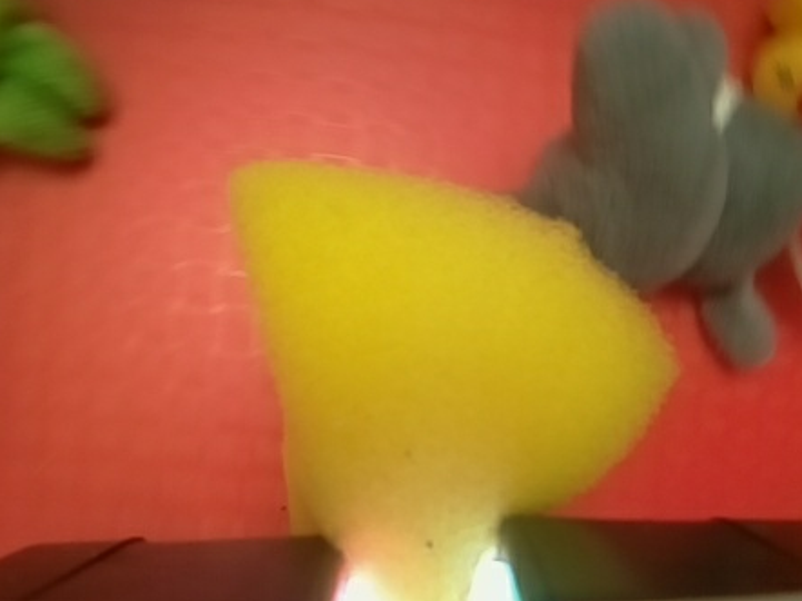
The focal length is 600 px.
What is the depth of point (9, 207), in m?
0.12
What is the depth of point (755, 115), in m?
0.10
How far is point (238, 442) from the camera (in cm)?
12.5
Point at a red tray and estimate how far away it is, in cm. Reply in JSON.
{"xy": [60, 373], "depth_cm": 12.0}
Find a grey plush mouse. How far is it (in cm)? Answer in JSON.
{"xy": [684, 182], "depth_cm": 8.8}
